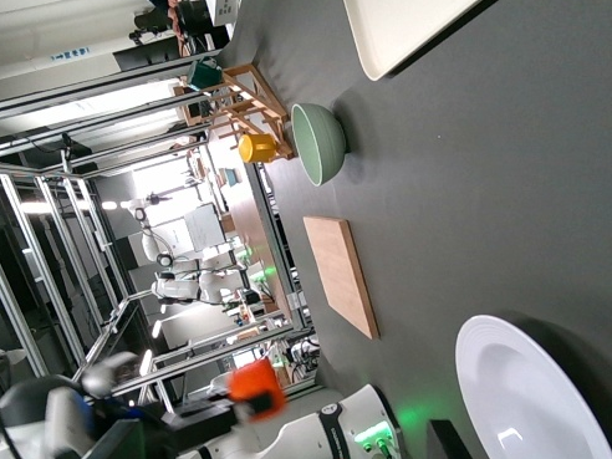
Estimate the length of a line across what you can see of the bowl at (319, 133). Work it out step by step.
Real size ≈ 11.6 cm
Opposite edges: (309, 104), (331, 178)
Size in the image = √((331 - 309)² + (178 - 104)²) = 77 px
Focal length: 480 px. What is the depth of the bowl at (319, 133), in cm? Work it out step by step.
Distance from the camera = focal length × real size / size in the image = 480 × 11.6 / 77 = 72.3 cm
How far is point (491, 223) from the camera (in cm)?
44.2
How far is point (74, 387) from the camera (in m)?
0.39
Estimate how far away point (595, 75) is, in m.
0.29
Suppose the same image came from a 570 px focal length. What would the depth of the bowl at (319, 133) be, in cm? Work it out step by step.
Distance from the camera = focal length × real size / size in the image = 570 × 11.6 / 77 = 85.9 cm
